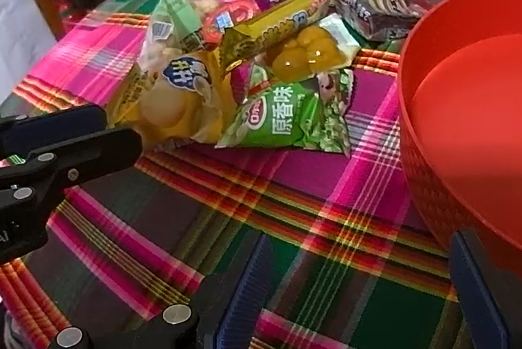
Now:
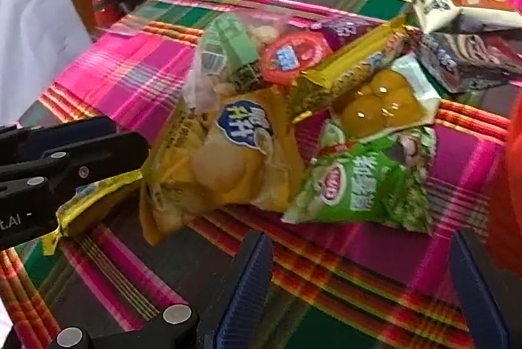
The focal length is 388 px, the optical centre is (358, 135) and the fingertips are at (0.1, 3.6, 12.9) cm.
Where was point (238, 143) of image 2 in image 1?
[179, 87]
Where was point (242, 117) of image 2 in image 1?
[184, 68]
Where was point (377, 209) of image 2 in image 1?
[296, 133]
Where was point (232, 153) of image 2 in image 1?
[174, 95]
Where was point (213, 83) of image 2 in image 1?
[162, 48]
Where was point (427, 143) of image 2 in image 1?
[345, 81]
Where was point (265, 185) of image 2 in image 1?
[202, 122]
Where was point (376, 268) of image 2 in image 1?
[302, 188]
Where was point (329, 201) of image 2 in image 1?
[252, 125]
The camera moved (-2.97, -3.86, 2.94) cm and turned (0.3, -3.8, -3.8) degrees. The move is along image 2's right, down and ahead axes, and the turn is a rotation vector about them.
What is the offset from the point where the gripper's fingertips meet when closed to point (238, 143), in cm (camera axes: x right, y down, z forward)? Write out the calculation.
Match in image 1: (179, 87)
Lens distortion: too large to triangulate
Estimated depth ≈ 19.4 cm
Right of the camera ≈ -6.2 cm
Down from the camera ≈ 0.4 cm
Offset = (right, down, depth) − fingertips = (-6.2, 0.4, 19.4) − (0.1, 3.6, 12.9) = (-6.3, -3.2, 6.5) cm
Between the fingers? no
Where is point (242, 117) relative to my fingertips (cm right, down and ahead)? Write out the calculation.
Match in image 1: (184, 68)
Lens distortion: too large to triangulate
Estimated depth ≈ 20.7 cm
Right of the camera ≈ -6.4 cm
Down from the camera ≈ -1.0 cm
Offset = (right, down, depth) − fingertips = (-6.4, -1.0, 20.7) − (0.1, 3.6, 12.9) = (-6.5, -4.6, 7.8) cm
Between the fingers? no
